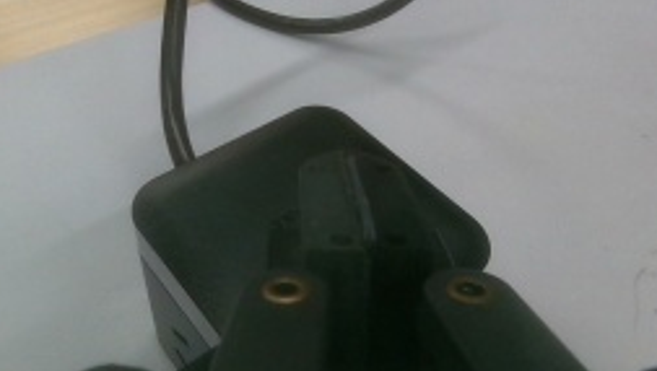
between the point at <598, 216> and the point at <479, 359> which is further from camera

The point at <598, 216>

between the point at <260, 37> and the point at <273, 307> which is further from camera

The point at <260, 37>

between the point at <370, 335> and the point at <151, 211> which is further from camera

The point at <151, 211>

